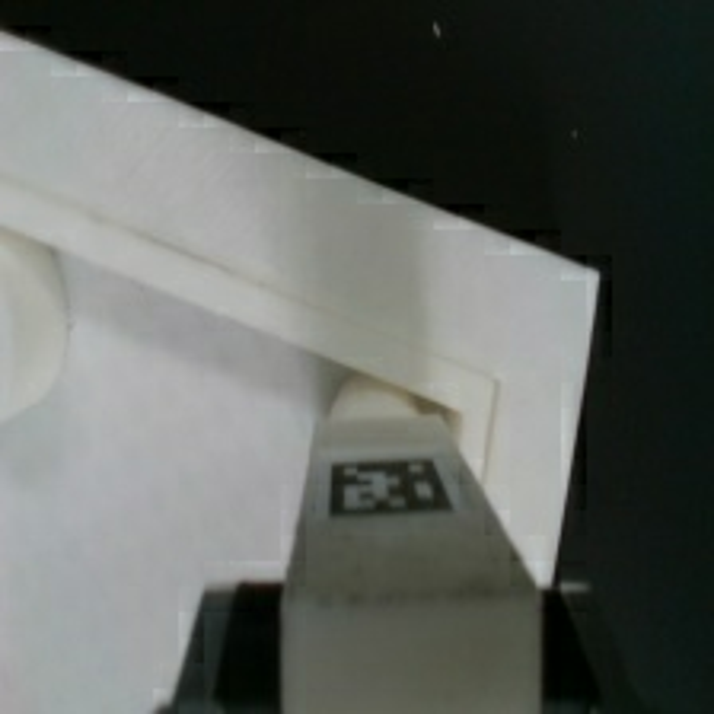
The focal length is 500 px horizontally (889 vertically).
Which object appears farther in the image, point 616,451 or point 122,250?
point 616,451

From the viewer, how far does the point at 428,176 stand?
15.1 cm

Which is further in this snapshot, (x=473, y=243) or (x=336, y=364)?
(x=336, y=364)

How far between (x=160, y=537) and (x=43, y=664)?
4.8 cm

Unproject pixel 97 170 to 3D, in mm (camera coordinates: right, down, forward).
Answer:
(-66, -25, 126)

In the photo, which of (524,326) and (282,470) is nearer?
(524,326)

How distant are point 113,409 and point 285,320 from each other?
0.07 m

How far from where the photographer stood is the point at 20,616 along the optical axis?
164 millimetres

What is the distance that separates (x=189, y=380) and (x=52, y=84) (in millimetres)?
57

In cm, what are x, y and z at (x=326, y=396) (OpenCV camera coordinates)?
(-1.1, 0.8, 15.5)

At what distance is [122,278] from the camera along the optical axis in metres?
0.15

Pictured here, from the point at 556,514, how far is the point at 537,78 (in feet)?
0.23

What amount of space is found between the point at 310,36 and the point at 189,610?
0.11m

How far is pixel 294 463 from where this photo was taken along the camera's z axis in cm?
15.7

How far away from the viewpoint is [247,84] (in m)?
0.15

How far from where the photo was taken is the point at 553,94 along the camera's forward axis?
149 millimetres

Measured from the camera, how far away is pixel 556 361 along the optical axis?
127 millimetres

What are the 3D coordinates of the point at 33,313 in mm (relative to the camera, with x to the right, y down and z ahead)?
(-90, -6, 139)

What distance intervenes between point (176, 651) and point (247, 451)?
44 millimetres

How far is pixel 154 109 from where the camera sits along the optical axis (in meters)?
0.12

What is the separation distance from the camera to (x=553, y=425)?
0.419 ft
